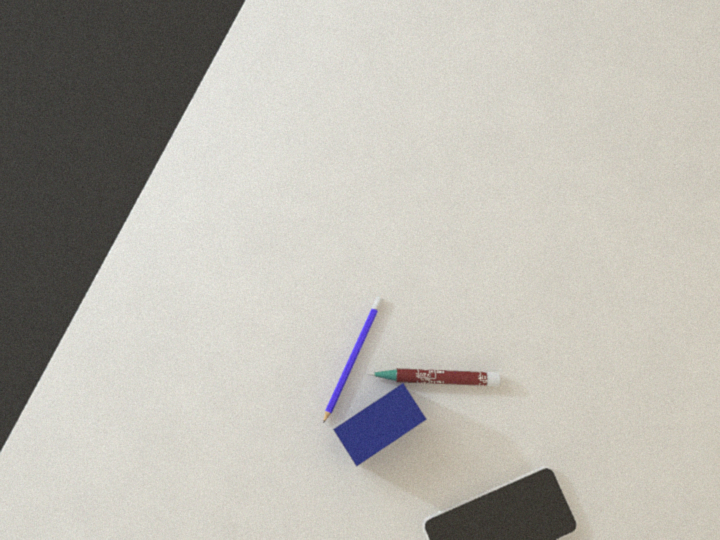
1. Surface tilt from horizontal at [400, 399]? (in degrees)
Roughly 0 degrees.
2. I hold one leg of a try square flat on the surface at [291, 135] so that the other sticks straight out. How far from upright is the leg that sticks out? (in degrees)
Roughly 0 degrees.
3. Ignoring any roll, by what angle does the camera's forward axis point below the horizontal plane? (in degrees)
Roughly 79 degrees.
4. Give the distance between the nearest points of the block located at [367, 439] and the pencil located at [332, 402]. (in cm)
Roughly 1.2 cm.
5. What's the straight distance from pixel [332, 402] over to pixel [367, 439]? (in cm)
Roughly 7.0 cm.
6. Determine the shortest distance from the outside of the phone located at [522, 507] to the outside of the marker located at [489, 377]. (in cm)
Roughly 9.3 cm.
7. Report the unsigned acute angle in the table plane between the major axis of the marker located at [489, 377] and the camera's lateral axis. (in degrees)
Roughly 2 degrees.
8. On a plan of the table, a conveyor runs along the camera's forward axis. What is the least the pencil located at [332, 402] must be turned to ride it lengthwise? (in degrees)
Roughly 23 degrees.
